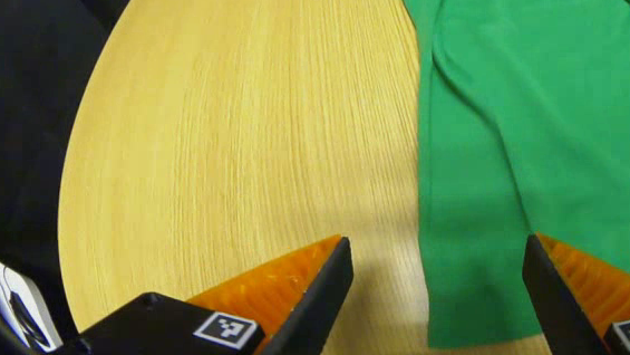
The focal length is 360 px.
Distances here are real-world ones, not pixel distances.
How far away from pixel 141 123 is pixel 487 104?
0.328 m

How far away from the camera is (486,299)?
0.182 m

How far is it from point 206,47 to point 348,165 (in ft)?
0.745

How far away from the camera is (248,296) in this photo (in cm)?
11.6

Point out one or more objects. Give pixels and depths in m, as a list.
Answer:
- green polo shirt [584,108]: 0.191 m
- wooden table [239,120]: 0.294 m

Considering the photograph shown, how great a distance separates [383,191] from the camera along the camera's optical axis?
0.755 feet

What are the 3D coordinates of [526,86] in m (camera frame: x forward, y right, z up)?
(0.212, 0.149, 0.071)

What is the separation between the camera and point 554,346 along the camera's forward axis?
0.295ft

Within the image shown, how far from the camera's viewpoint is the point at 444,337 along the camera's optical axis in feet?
0.603

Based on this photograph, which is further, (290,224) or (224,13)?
(224,13)

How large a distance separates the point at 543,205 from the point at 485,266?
0.181 ft

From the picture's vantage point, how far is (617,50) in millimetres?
191

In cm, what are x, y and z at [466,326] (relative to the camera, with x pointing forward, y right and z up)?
(18.1, 7.7, -10.4)

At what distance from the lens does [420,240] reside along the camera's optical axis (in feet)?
0.679

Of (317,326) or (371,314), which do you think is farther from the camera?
(371,314)

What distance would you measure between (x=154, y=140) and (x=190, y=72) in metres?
0.087

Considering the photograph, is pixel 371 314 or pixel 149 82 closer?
pixel 371 314

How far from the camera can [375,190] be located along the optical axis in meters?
0.233
